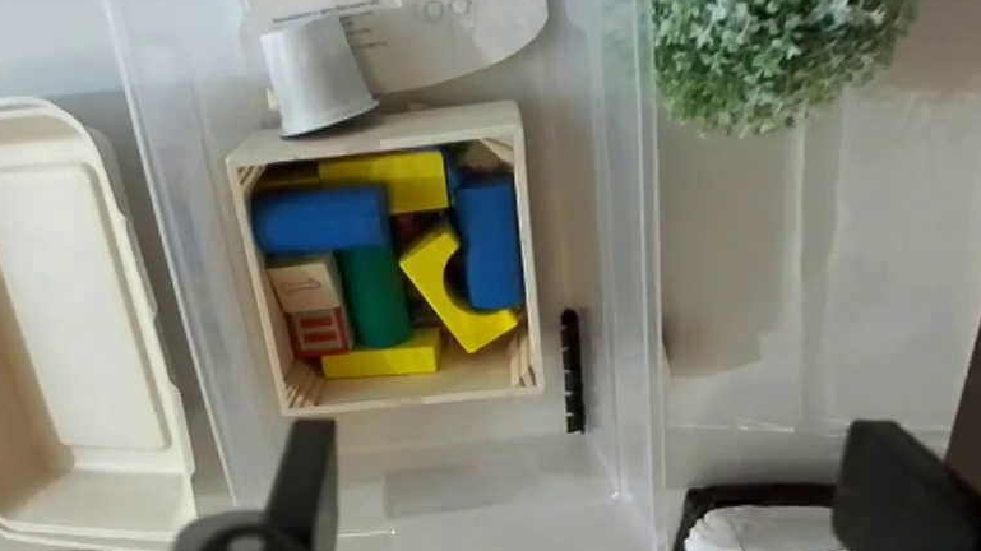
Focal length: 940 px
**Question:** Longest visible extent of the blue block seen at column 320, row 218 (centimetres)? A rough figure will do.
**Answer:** 6

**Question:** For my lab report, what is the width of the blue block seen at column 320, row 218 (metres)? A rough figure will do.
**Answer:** 0.03

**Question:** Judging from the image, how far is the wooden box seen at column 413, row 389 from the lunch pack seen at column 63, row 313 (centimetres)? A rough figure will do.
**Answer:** 20

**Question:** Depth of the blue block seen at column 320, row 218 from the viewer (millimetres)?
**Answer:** 432

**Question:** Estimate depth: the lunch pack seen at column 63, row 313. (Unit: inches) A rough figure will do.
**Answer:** 20

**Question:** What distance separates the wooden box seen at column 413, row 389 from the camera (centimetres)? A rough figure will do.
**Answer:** 48

